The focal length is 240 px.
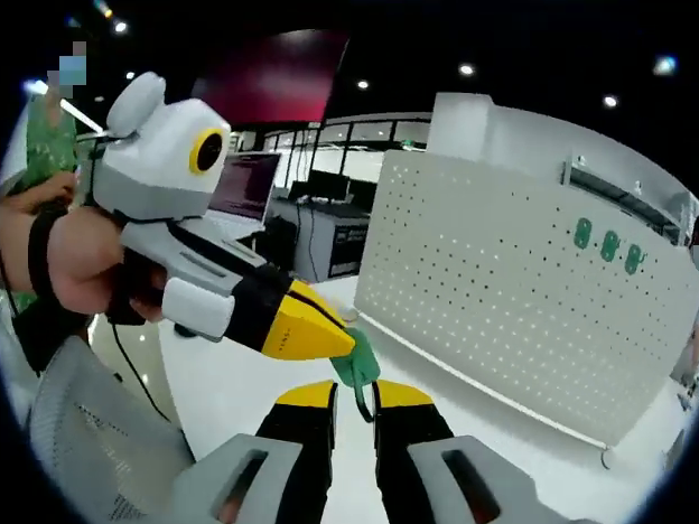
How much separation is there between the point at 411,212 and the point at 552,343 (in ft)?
1.122

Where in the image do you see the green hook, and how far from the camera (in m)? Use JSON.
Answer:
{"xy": [357, 364], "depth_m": 0.124}

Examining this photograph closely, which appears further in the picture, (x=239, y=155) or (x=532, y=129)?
(x=532, y=129)

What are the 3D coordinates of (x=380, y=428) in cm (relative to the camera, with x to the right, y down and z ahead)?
(1.1, 5.9, 6.9)

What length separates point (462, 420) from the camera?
27.2 centimetres

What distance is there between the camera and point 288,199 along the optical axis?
2812mm

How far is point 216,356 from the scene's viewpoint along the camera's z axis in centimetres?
32.4

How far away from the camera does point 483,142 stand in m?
2.035

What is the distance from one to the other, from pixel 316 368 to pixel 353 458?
0.169 meters

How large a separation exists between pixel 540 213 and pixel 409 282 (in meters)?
0.272

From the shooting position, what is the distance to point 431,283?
0.408 meters

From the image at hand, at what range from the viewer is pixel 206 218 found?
0.147 m

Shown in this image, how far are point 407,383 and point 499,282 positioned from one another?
0.730 ft

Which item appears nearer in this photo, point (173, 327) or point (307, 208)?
point (173, 327)

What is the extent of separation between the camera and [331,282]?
69.6 cm

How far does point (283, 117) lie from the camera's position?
532 mm

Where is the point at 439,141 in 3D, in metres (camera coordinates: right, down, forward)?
(1.044, -1.424, 2.379)

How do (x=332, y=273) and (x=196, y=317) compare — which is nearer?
(x=196, y=317)
